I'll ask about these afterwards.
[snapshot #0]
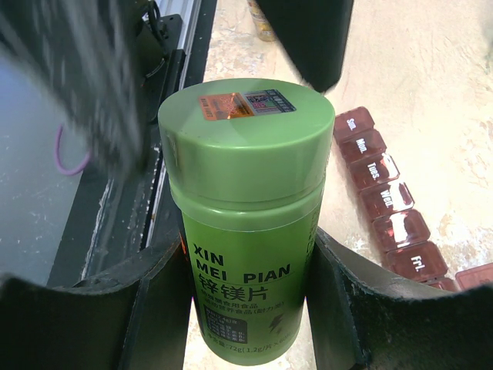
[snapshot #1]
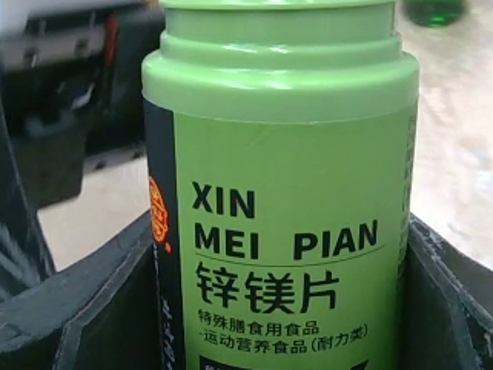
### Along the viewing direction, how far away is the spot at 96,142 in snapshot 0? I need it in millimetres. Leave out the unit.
60

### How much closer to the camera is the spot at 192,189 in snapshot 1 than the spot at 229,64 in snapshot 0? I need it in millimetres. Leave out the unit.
314

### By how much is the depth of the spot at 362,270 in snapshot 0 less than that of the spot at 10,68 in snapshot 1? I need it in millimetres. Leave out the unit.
145

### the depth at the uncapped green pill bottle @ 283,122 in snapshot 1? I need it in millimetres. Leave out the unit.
87

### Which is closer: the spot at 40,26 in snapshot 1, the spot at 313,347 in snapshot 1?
spot at 313,347 in snapshot 1

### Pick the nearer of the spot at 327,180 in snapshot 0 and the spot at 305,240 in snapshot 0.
spot at 305,240 in snapshot 0

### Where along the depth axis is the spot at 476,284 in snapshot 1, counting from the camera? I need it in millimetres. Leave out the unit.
92

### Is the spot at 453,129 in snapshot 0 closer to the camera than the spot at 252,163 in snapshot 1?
Nope

